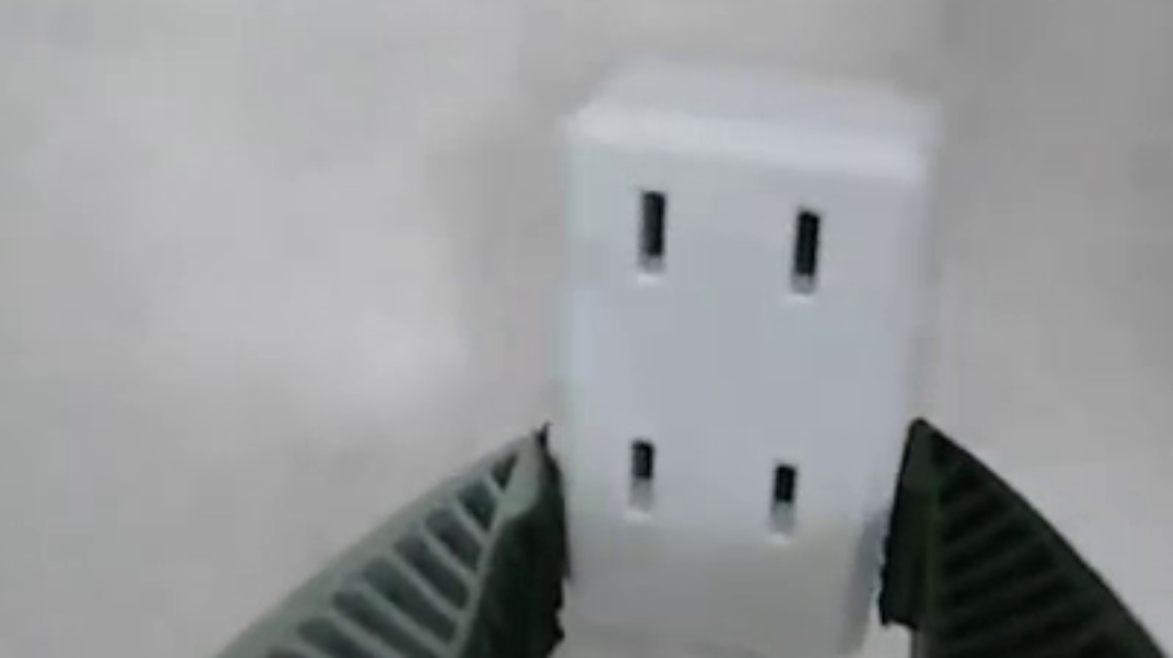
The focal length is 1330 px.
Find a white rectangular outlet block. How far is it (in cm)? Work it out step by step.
Pixel: (751, 295)
Opposite edges: (557, 358), (917, 387)
Size in pixels = sqrt((917 - 557)^2 + (387 - 358)^2) = 361 px
Actual size ≈ 2.9 cm
Depth = focal length * actual size / size in pixels = 1330 * 2.9 / 361 = 10.7 cm
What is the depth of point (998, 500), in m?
0.11
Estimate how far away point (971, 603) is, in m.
0.10
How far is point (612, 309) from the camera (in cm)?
10.8
